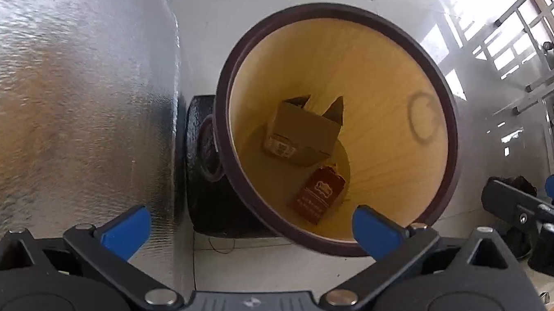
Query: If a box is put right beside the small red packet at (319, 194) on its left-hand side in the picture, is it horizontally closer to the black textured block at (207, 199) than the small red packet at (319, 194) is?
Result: Yes.
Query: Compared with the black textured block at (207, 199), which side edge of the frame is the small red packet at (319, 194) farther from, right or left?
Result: Left.
